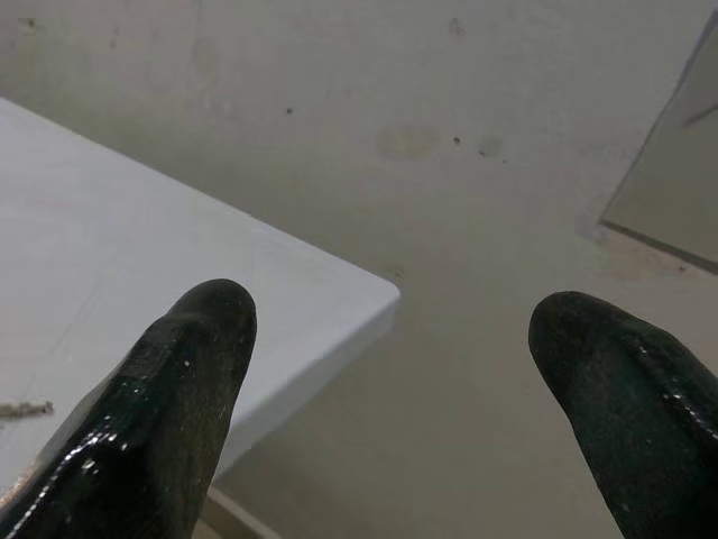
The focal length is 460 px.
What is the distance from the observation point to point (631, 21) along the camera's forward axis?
44.3 cm

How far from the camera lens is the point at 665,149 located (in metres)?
0.45

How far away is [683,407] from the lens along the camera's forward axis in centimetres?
6.1

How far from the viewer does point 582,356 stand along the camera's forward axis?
3.25 inches

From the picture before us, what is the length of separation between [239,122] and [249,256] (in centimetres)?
30.5

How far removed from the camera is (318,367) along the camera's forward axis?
0.35 m

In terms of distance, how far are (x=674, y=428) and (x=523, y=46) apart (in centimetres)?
52.2

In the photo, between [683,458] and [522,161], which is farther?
[522,161]

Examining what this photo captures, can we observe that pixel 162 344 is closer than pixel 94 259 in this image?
Yes

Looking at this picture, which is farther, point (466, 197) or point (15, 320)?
point (466, 197)

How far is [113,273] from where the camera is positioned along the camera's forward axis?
0.38m

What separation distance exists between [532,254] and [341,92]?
323 mm

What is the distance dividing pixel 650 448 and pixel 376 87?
574 millimetres

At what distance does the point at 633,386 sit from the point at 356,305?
38.0 cm

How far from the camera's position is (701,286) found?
0.46 metres

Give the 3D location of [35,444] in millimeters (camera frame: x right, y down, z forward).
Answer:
(-159, 87, 215)

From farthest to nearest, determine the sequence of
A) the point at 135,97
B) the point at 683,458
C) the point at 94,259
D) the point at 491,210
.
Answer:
the point at 135,97
the point at 491,210
the point at 94,259
the point at 683,458

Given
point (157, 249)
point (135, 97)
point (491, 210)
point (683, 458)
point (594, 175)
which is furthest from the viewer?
point (135, 97)

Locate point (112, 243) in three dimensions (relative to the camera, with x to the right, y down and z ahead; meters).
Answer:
(-0.239, -0.021, 0.428)

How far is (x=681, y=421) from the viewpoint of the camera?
0.199ft

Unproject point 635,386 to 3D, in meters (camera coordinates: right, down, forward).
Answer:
(0.042, 0.019, 0.069)

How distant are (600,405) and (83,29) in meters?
1.02

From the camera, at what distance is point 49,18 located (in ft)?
2.74
